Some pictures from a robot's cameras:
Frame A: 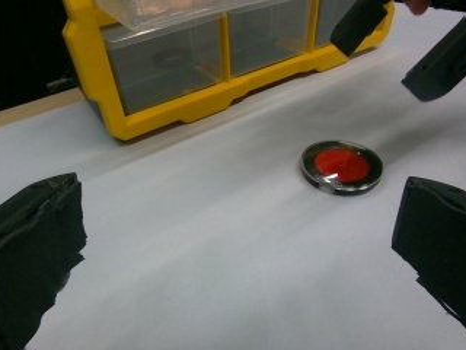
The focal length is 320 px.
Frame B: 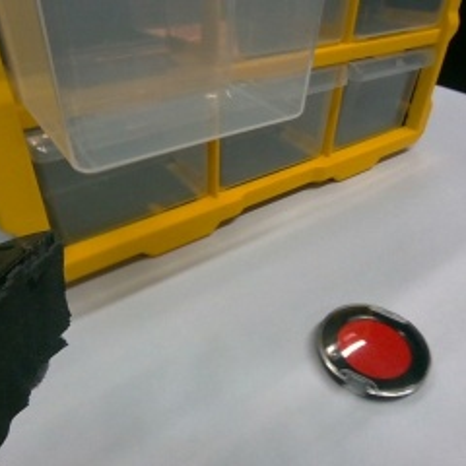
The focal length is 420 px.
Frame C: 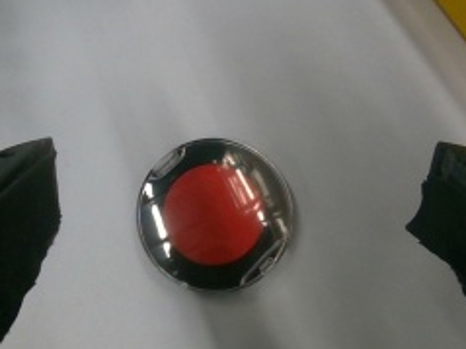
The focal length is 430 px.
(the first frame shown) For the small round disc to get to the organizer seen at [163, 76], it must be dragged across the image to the left.
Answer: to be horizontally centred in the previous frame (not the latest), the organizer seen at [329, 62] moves left.
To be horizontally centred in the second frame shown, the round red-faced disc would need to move left.
